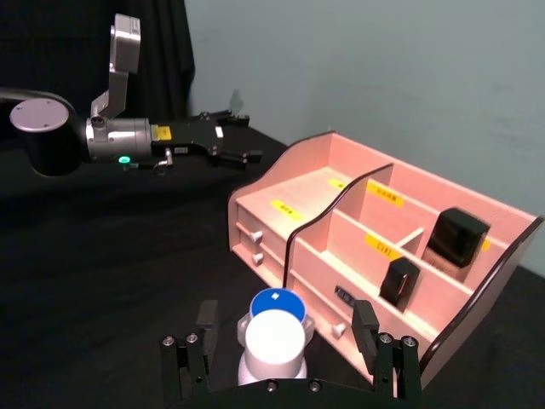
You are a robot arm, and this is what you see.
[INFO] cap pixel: 274,340
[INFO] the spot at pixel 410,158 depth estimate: 56.3 centimetres
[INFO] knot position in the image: not in frame
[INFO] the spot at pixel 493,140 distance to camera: 45.6 centimetres
